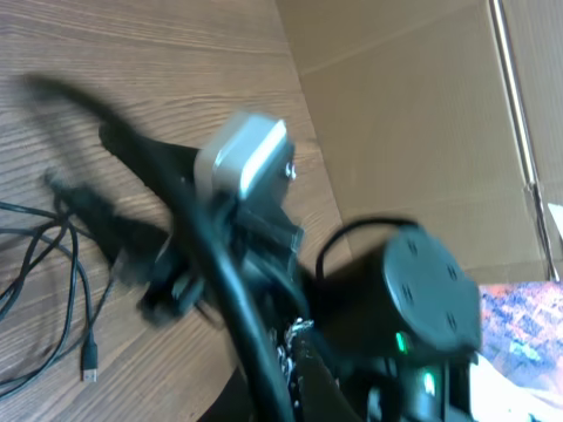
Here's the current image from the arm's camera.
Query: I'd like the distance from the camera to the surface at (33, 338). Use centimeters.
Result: I'd estimate 37.6 cm.
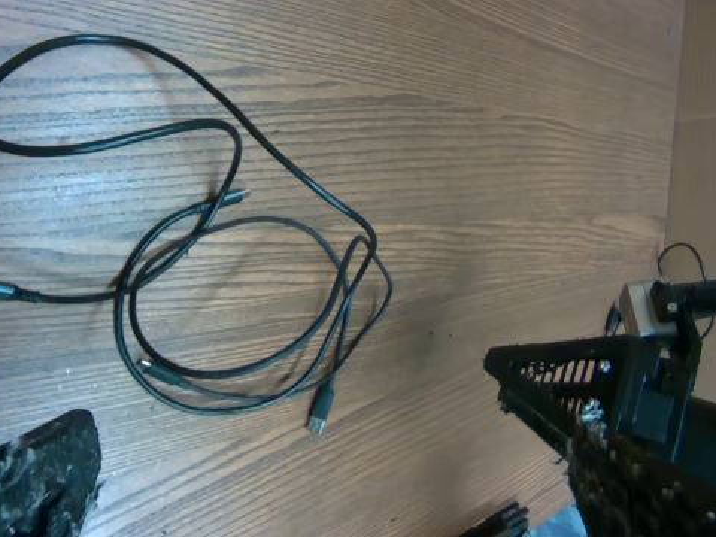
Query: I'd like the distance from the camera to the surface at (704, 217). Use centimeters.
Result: I'd estimate 80.2 cm.
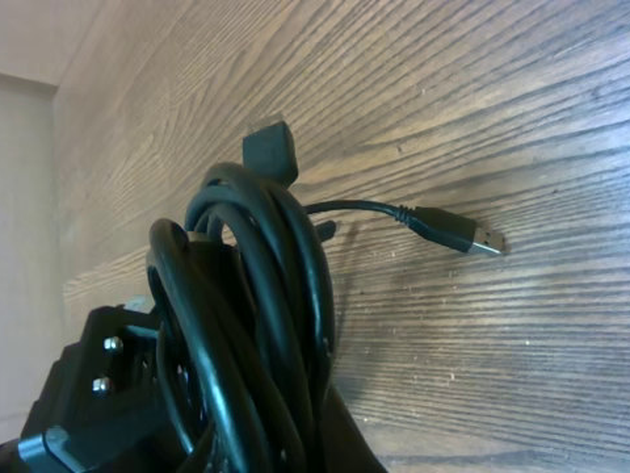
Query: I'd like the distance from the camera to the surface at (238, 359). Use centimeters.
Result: I'd estimate 7.0 cm.
